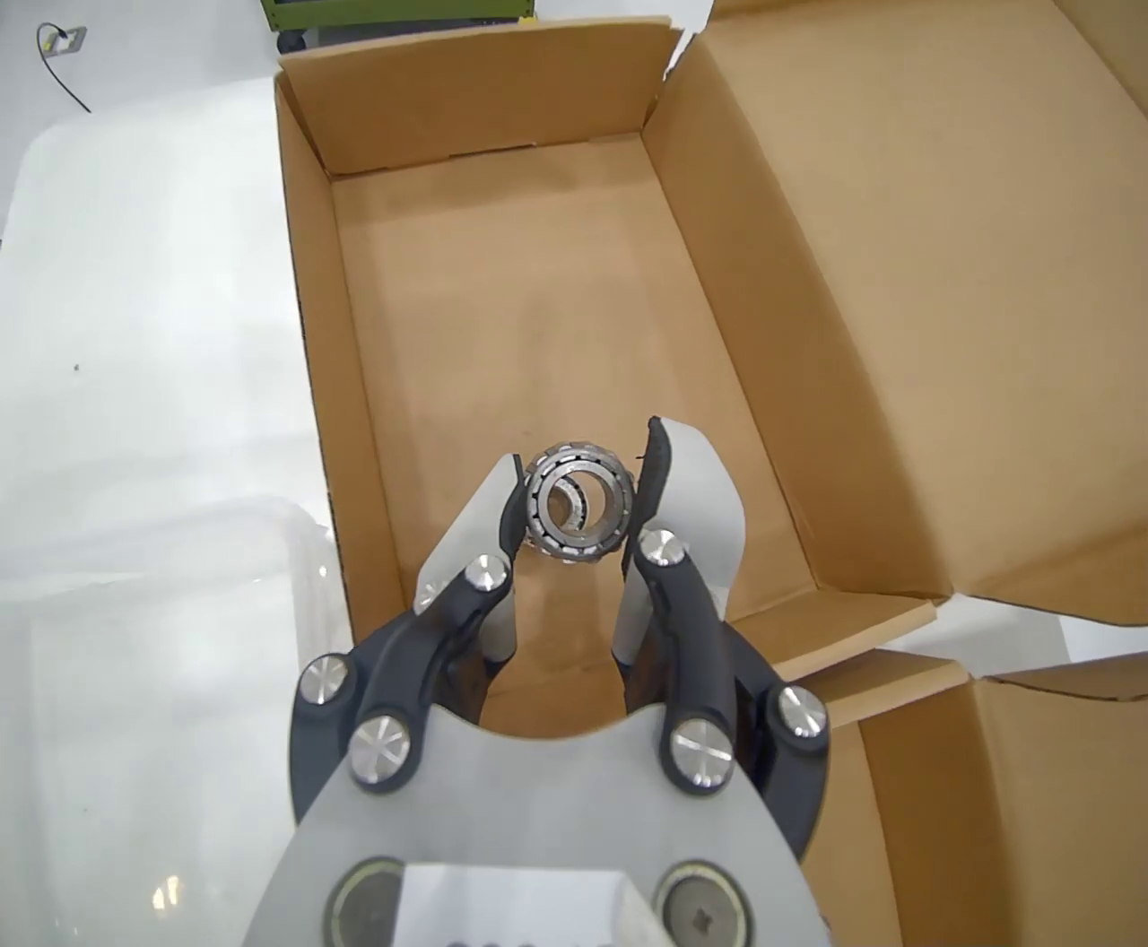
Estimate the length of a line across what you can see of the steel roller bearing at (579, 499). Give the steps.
Physical span ≈ 3.3 cm
Opposite edges: (579, 442), (579, 561)
Apparent span = 561 - 442 = 119 px
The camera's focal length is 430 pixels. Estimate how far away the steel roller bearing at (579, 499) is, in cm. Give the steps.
Distance = focal length · physical span / apparent span = 430 · 3.3 / 119 = 11.9 cm
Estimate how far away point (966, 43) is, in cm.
18.6
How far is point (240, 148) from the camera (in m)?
0.250
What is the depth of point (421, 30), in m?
1.037
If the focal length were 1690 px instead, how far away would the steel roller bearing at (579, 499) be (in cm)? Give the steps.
Distance = focal length · physical span / apparent span = 1690 · 3.3 / 119 = 46.9 cm
